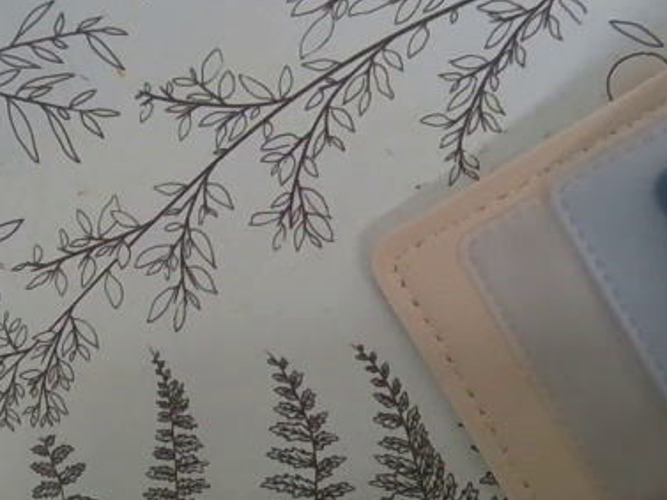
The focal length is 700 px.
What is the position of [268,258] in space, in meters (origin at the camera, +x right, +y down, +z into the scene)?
(-0.010, 0.001, 0.102)

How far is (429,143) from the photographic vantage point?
0.100 m

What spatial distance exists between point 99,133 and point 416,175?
4.7 centimetres

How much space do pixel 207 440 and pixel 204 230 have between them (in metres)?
0.032

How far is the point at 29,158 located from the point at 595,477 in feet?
0.313

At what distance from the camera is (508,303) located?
9.9 centimetres

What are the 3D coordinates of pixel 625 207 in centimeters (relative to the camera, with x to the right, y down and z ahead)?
(3.8, -0.5, 9.6)

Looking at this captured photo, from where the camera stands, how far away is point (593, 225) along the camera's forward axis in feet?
0.317

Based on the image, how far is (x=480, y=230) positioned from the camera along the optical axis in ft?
0.326

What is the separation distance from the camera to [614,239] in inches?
3.77

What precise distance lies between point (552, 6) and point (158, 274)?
2.64 inches

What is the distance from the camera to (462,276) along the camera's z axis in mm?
100

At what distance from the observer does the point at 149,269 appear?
0.103 metres

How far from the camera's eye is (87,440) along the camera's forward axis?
0.341 feet

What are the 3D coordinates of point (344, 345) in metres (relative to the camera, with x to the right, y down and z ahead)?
(0.001, 0.014, 0.101)

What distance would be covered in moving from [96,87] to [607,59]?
72mm

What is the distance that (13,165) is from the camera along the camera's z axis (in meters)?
0.104
